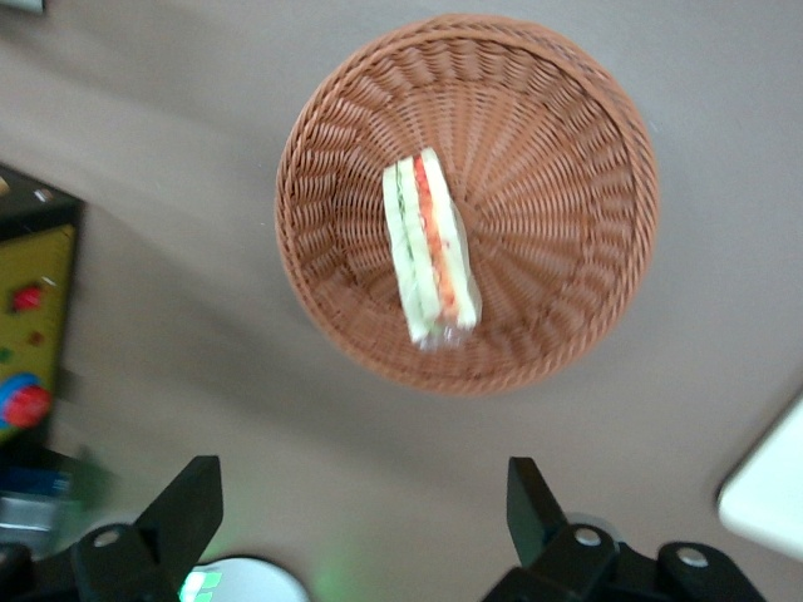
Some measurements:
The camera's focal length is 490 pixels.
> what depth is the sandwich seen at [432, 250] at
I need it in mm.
350
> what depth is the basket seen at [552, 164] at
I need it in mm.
389
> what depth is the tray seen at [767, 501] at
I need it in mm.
487
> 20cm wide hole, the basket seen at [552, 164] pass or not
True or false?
false
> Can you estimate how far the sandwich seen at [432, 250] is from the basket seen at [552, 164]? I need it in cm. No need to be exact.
13
